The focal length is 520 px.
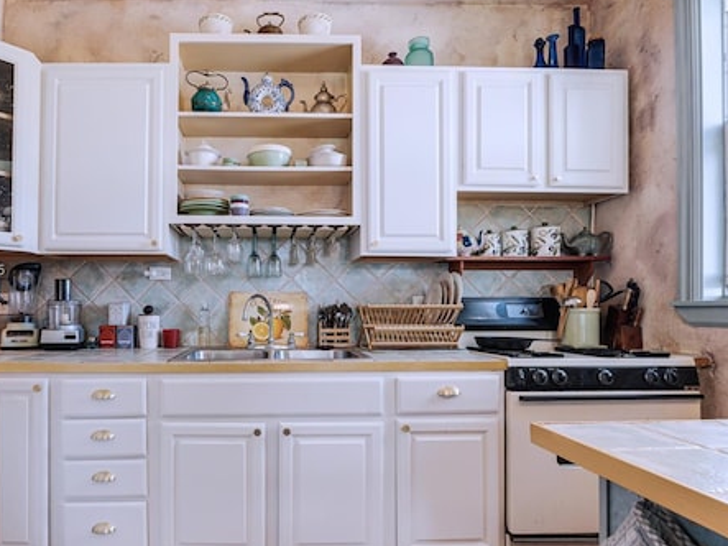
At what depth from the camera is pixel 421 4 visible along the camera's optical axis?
2740 millimetres

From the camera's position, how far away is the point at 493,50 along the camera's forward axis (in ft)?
9.17

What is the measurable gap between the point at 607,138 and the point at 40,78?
256 cm

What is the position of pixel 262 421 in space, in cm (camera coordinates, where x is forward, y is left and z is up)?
(193, 38, -55)

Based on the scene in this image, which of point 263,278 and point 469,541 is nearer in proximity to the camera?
point 469,541

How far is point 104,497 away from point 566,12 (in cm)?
314

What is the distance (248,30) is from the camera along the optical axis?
2.64 m

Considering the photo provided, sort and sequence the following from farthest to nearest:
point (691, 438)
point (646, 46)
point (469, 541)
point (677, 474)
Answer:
point (646, 46) → point (469, 541) → point (691, 438) → point (677, 474)

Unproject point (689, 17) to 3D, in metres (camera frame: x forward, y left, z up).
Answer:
(2.20, -1.28, 1.02)

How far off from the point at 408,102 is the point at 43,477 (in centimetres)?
211

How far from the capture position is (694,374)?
2094mm

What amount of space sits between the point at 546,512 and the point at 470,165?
57.4 inches

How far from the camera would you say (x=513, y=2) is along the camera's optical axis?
2780 millimetres

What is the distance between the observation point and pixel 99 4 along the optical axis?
2560mm

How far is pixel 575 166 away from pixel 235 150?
163 cm

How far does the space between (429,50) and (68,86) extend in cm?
169

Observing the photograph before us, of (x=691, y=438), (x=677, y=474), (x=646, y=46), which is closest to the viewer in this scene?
(x=677, y=474)

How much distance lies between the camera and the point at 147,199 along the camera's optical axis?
2.23m

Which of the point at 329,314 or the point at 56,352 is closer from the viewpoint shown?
the point at 56,352

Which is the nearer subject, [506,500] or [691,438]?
[691,438]

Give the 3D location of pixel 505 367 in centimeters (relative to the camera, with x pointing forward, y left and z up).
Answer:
(206, -53, -36)

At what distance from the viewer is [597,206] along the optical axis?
2804mm

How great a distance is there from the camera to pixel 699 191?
7.07ft
